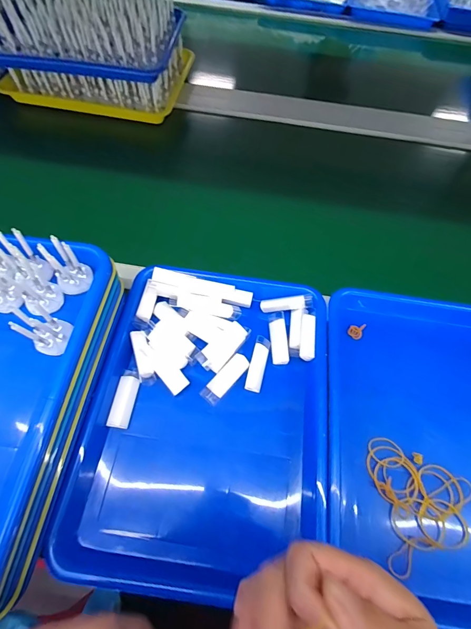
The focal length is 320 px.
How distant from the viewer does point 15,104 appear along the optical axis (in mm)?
632

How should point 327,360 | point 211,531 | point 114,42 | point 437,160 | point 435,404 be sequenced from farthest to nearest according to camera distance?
point 437,160 > point 114,42 > point 435,404 > point 327,360 > point 211,531

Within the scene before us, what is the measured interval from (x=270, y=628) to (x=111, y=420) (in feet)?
0.802

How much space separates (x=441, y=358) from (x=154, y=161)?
2.274 ft

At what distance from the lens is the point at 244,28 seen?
1023 mm

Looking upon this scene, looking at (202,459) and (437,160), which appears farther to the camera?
(437,160)

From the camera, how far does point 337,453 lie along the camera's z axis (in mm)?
328

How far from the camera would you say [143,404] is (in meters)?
0.361

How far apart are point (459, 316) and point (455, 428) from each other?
5.54 inches

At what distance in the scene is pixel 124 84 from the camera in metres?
0.595

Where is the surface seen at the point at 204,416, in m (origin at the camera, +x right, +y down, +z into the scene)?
(-0.035, 0.115, 0.364)

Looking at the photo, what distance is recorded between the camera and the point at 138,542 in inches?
12.20

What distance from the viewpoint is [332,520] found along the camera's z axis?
0.301 m

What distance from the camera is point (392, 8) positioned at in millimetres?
836

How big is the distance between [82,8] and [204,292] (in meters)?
0.560

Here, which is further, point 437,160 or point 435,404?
point 437,160

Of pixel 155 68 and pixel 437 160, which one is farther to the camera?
pixel 437 160

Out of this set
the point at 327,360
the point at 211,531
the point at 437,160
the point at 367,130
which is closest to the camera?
the point at 211,531

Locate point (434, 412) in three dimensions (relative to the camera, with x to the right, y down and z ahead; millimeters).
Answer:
(254, 125, 411)

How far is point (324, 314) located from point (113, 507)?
0.313m

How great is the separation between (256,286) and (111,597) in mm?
424

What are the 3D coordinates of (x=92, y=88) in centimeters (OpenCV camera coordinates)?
(-27.3, -43.3, 61.8)

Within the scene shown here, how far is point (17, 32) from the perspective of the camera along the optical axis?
1.784 feet
